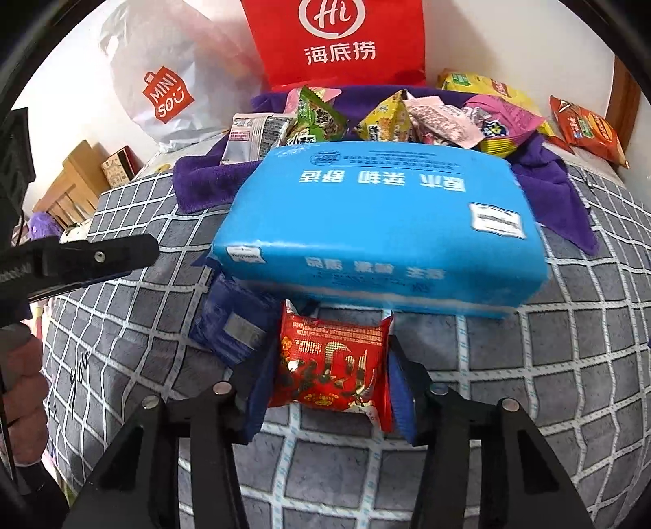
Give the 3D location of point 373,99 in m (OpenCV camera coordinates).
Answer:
(0.057, -0.237, 0.270)

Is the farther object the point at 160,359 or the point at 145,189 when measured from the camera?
the point at 145,189

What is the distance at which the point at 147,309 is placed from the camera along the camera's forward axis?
165mm

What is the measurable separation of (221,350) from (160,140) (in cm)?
44.4

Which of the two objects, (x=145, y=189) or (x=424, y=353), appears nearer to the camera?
(x=424, y=353)

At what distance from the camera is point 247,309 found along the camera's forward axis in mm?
133

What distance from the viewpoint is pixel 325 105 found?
0.189 m

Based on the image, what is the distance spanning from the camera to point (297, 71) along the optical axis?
0.865 ft

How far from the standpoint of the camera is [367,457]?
9.6 cm

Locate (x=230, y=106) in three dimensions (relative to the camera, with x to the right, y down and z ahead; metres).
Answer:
(-0.156, -0.265, 0.301)

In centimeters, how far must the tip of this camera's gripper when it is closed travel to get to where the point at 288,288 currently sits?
3.9

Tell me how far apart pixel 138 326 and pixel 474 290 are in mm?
229

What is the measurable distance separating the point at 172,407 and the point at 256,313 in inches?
2.92

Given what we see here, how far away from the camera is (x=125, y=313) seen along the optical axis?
0.167 meters

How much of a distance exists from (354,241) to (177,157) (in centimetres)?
40.0

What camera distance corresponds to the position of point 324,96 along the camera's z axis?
0.206 meters

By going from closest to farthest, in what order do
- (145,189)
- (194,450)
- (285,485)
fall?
1. (194,450)
2. (285,485)
3. (145,189)

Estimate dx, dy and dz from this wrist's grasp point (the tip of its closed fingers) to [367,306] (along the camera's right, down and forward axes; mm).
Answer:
(19, -20, 7)

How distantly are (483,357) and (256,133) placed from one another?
0.790ft

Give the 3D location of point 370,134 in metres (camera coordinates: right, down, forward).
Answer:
(0.033, -0.119, 0.184)

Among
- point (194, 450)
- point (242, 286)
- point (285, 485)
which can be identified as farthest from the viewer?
point (242, 286)

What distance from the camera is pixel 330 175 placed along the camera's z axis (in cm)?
11.4

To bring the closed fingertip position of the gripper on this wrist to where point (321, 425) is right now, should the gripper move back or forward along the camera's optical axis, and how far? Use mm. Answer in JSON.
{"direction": "back", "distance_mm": 21}

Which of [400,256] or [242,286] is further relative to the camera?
[242,286]

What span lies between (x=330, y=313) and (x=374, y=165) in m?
0.084

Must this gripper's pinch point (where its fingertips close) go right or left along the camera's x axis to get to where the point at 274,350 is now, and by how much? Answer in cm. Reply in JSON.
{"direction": "left", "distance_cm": 2.5}

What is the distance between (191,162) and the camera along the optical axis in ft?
0.638
